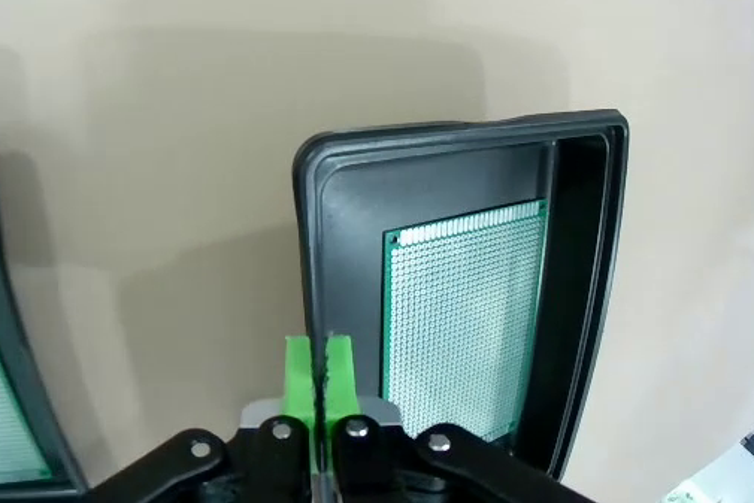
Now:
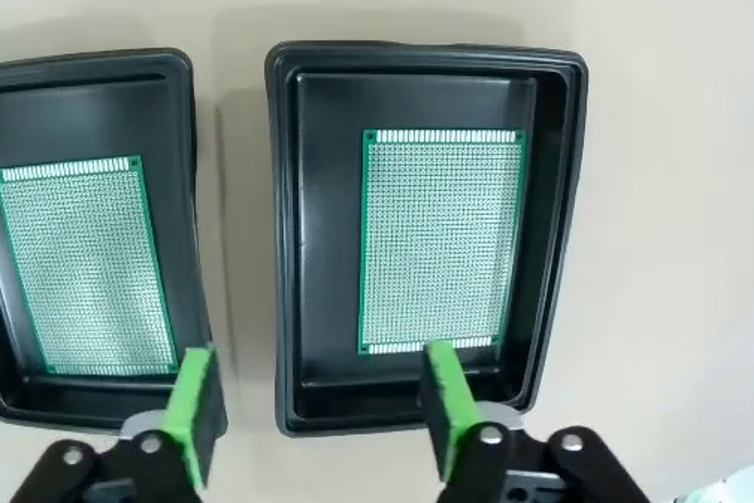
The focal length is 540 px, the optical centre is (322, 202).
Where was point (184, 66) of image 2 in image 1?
out of view
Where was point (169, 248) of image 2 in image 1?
[7, 338]
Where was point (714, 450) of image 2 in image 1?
[680, 452]
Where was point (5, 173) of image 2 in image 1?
out of view
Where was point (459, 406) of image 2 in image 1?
on the gripper
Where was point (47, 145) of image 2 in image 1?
out of view
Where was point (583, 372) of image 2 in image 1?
hidden
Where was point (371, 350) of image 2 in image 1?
hidden
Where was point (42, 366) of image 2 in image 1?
out of view
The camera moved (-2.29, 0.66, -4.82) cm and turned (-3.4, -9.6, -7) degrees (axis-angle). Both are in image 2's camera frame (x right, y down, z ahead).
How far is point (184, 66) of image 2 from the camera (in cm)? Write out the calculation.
Match in image 1: out of view, so can't triangulate
Depth by eye ~ 19.7 cm
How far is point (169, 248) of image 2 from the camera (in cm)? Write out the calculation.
Match in image 1: (7, 338)
Lens distortion: too large to triangulate
Depth by eye ~ 25.3 cm
